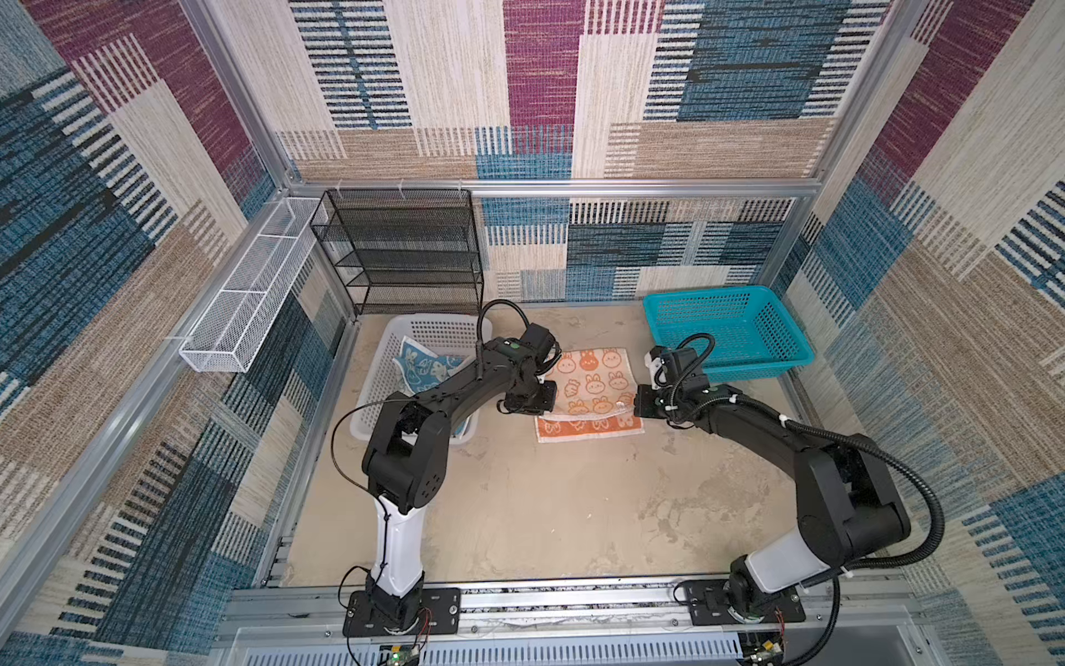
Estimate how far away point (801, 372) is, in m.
1.07
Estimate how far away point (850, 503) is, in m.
0.46
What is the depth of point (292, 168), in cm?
92.7
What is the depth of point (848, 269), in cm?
89.0
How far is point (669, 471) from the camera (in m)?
0.91
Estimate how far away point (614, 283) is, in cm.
122.5
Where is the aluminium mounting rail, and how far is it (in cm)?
(521, 625), 73.7 cm
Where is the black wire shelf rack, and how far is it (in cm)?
(399, 251), 112.3 cm
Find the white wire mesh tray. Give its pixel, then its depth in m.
(285, 235), 0.904 m
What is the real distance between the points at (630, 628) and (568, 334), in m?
0.69
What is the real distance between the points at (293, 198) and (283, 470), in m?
0.61
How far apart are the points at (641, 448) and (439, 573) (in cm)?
49.1
